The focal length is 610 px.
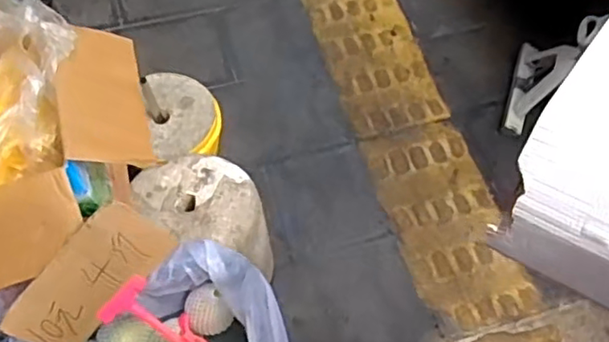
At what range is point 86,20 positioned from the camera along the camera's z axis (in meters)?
2.061

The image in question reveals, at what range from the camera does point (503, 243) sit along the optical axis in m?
0.798

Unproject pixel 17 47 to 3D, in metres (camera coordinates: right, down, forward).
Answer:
(-0.468, -0.202, 1.025)

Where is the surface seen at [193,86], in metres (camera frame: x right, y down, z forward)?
(-0.285, -0.219, 1.588)

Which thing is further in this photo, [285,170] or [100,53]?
[285,170]

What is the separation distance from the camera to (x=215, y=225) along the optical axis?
49.37 inches

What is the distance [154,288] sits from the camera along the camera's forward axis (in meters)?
0.926

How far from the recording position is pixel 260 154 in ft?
6.046

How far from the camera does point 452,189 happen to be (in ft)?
5.517

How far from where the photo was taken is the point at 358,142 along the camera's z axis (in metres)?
1.765

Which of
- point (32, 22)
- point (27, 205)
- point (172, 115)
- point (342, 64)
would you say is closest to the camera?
point (27, 205)

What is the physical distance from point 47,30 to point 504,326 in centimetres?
122.0

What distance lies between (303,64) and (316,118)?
19.4cm

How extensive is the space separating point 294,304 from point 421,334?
32.6cm

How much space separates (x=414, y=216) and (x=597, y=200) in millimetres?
922

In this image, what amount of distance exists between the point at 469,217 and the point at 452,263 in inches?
5.73

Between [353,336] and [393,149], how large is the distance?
56.0cm

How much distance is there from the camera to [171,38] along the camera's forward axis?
202.3cm

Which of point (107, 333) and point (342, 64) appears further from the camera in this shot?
point (342, 64)

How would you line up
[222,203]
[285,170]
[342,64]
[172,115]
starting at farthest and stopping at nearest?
[342,64] → [285,170] → [172,115] → [222,203]

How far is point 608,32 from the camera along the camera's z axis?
2.634ft

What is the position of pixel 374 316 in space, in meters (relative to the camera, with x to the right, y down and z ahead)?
(0.179, 0.368, 1.516)
